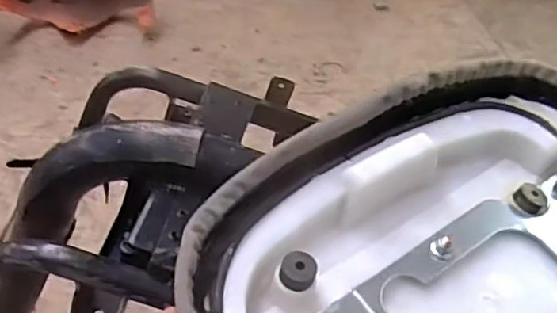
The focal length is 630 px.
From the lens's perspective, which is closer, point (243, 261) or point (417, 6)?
point (243, 261)

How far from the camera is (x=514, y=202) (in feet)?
1.39

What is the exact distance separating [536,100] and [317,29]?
47.53 inches

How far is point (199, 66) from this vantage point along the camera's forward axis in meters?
1.54

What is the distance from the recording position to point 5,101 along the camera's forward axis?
1.39 m

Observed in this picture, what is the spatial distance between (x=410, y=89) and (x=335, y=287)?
139 millimetres

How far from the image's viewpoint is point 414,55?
1.54 metres

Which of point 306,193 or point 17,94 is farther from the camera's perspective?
point 17,94

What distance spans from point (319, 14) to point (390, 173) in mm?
1352

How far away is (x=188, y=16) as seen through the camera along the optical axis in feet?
5.81

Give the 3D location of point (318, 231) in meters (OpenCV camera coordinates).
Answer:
(0.025, 0.047, 0.394)

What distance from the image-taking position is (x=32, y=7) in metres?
1.74

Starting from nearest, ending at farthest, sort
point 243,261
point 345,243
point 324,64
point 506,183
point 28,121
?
1. point 243,261
2. point 345,243
3. point 506,183
4. point 28,121
5. point 324,64

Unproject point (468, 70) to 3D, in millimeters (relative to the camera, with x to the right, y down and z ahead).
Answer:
(130, -59, 435)

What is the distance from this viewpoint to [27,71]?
1.48 meters

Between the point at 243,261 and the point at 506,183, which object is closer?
the point at 243,261

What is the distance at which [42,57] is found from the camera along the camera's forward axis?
1585mm

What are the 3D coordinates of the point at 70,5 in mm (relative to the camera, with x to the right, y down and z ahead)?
(-588, -429, 1781)

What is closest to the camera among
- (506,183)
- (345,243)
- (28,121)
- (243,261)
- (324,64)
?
(243,261)

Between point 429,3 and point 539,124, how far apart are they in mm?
1348

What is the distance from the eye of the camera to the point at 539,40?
1576 mm

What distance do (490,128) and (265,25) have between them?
50.87 inches

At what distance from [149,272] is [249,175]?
0.08 m
